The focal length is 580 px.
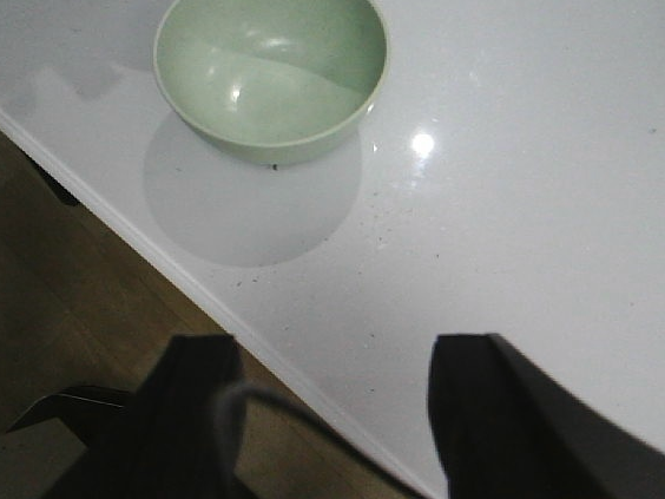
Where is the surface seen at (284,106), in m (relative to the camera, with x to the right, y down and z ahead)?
(-0.031, -0.091, 0.367)

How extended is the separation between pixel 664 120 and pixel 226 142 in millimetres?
283

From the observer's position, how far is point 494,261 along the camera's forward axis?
341mm

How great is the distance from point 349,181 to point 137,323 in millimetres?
775

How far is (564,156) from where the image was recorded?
0.367m

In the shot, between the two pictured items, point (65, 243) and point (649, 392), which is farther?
point (65, 243)

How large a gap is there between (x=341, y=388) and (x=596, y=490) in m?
0.248

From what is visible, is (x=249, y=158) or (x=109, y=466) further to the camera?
(x=249, y=158)

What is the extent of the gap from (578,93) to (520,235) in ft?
0.375

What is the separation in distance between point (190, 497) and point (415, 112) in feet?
1.096

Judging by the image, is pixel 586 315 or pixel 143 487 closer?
pixel 143 487

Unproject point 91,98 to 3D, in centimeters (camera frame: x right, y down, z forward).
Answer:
(-15.8, -9.9, 37.5)

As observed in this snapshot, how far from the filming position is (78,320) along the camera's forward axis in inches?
40.37

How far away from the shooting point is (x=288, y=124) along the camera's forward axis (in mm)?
363

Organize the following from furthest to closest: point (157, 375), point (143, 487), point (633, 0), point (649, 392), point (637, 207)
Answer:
1. point (633, 0)
2. point (637, 207)
3. point (649, 392)
4. point (157, 375)
5. point (143, 487)

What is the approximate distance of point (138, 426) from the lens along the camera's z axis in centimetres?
8.4

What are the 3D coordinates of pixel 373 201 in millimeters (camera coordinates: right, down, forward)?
(25, -29, 352)

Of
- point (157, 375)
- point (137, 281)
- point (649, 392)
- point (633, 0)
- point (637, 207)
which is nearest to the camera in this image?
point (157, 375)

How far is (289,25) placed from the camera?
0.364m

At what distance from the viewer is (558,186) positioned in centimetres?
36.0

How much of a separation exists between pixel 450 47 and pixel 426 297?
0.594 ft

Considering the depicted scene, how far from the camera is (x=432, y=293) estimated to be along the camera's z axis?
33.2cm

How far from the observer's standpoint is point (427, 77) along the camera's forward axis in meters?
0.388
